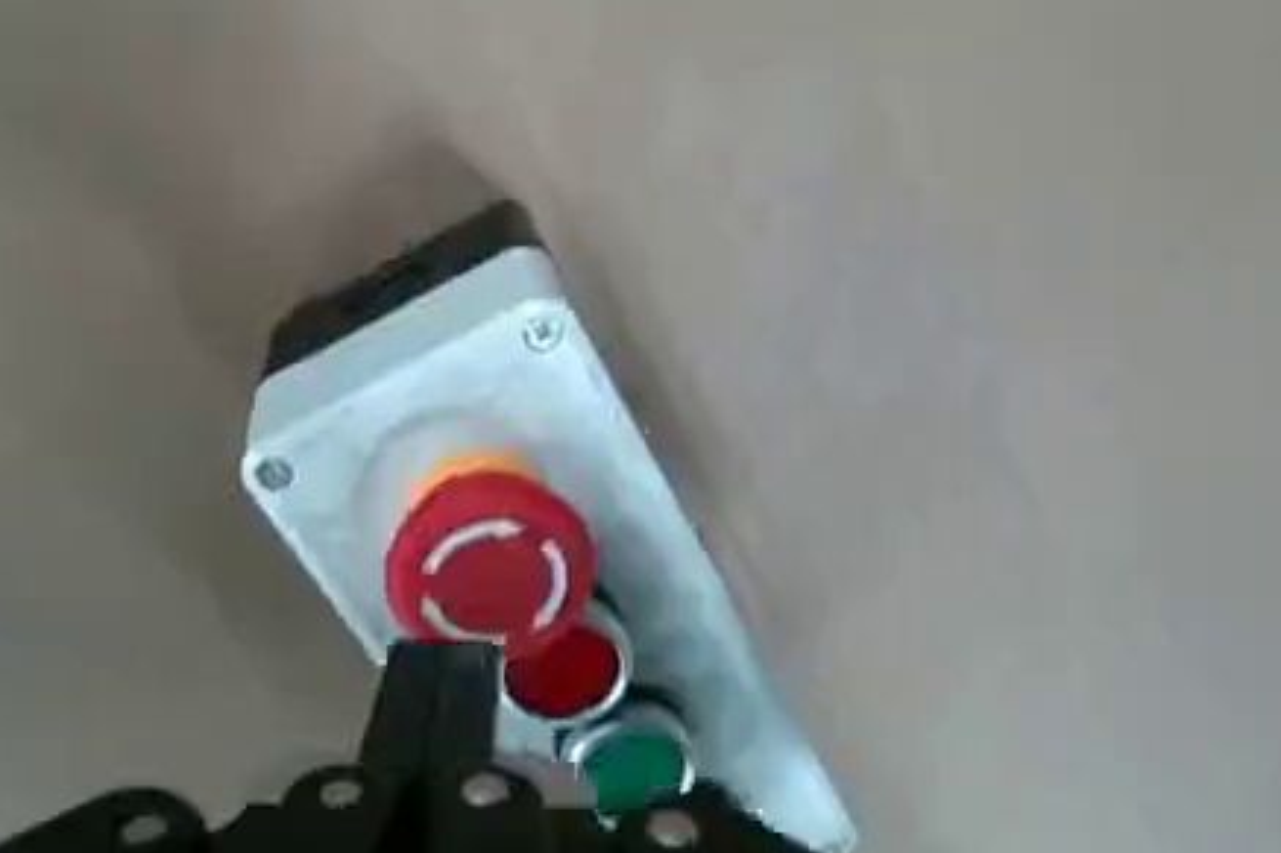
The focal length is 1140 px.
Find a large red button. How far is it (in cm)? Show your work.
Pixel: (488, 558)
Edges: (394, 540), (592, 581)
Span in pixels = √((592 − 394)² + (581 − 540)²) = 202 px
Real span ≈ 3.8 cm
Depth = focal length × real span ÷ span in pixels = 1140 × 3.8 ÷ 202 = 21.4 cm
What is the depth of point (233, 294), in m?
0.271
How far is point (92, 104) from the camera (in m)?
0.251
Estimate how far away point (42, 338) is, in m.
0.270
